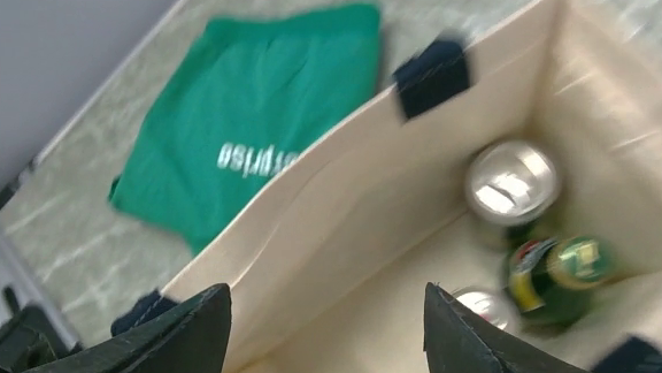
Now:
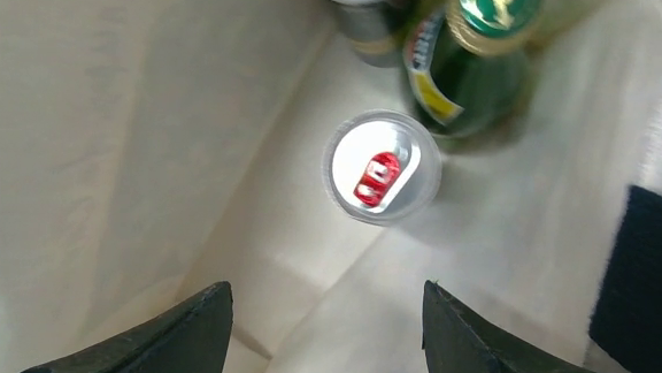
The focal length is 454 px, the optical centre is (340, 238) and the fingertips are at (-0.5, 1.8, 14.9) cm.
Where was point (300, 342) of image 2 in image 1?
out of view
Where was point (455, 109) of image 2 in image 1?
[536, 305]
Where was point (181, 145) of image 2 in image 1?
[340, 252]
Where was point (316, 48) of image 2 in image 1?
[444, 221]
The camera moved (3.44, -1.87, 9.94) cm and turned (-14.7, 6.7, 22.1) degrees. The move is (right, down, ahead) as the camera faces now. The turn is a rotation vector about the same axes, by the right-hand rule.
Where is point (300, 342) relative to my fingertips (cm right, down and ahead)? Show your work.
Same point in image 1: out of view, so can't triangulate
Depth by eye ≈ 33.4 cm
Right of the camera = (x - centre x) · depth / focal length = (300 - 340) · 33.4 / 454 = -2.9 cm
Down from the camera = (y - centre y) · depth / focal length = (342 - 238) · 33.4 / 454 = 7.7 cm
Offset = (right, down, depth) - fingertips = (-2.9, 7.7, 33.4) - (-0.5, 1.8, 14.9) = (-2.4, 5.9, 18.5) cm
Would closing now pinch that exact spot? no
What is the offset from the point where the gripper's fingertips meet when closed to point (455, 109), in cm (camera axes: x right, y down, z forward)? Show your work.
Same point in image 1: (536, 305)
Lens distortion: small
Without the rotation = (536, 305) rotated by (14.7, -6.7, -22.1) degrees = (468, 123)
Parallax in y = 123 - 109 = 14 px
Pixels from centre = 123 - 238 = -115 px
Depth = (focal length · move down - pixels from centre · move ahead) / parallax = (454 · (-1.87) - (-115) · 9.94) / 14 = (-848.98 - (-1143.1)) / 14 = 294.12 / 14 = 21.0 cm
Right of the camera = (x - centre x) · depth / focal length = (455 - 340) · 21.0 / 454 = 5.3 cm
Down from the camera = (y - centre y) · depth / focal length = (109 - 238) · 21.0 / 454 = -6.0 cm
Offset = (right, down, depth) - fingertips = (5.3, -6.0, 21.0) - (-0.5, 1.8, 14.9) = (5.8, -7.8, 6.1) cm
Would closing now pinch that exact spot? no
